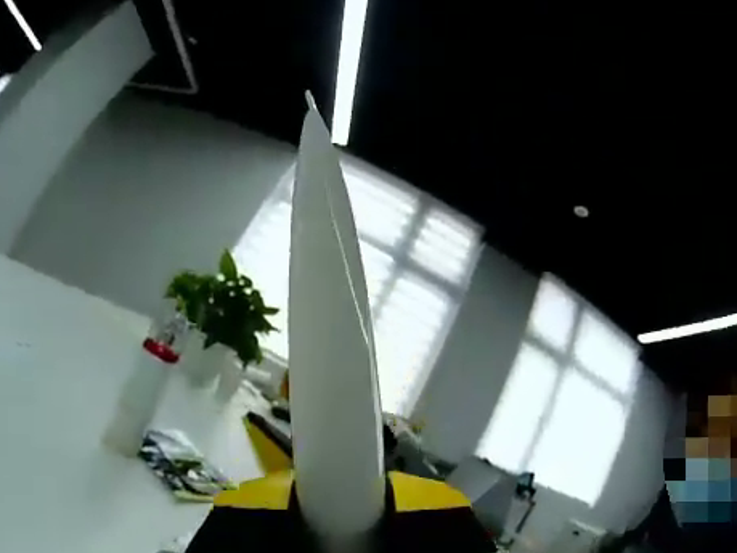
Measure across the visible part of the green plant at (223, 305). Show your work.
Actual size ≈ 31.7 cm
Opposite edges: (194, 271), (261, 349)
Apparent size = √((261 − 194)² + (349 − 271)²) = 103 px
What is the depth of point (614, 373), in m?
2.463
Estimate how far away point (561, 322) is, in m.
2.566
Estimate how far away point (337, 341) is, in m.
0.093
